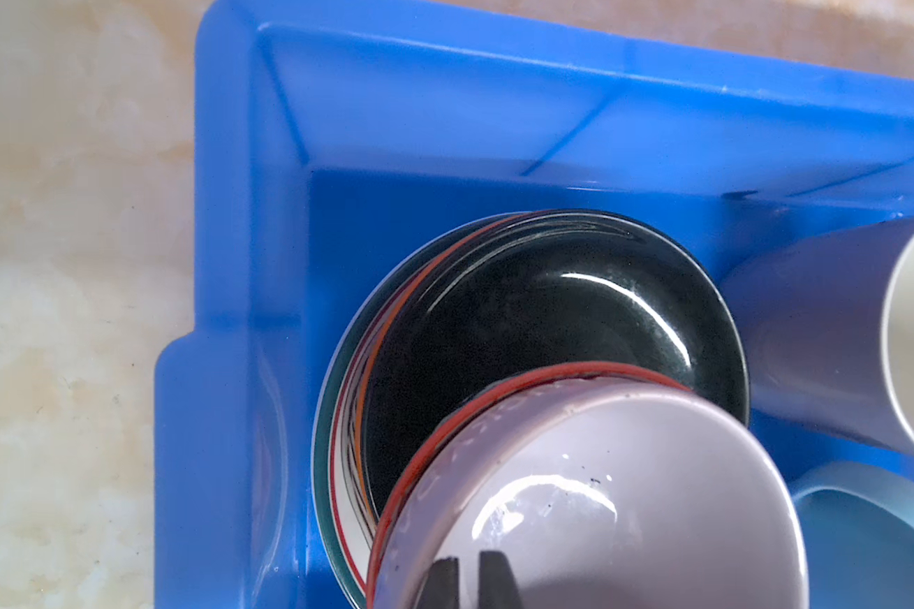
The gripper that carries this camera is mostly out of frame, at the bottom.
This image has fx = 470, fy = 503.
(1) Sideways move to line up with the blue bin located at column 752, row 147, please.
(1) right by 5 inches (2) left by 5 inches
Solution: 1
(2) Which vertical adjustment, up or down in the camera picture, aims the jaws straight at the blue bin?
(1) down (2) up
Solution: 2
(3) What depth does the camera see the blue bin at?
(1) 3 inches (2) 7 inches
Solution: 2
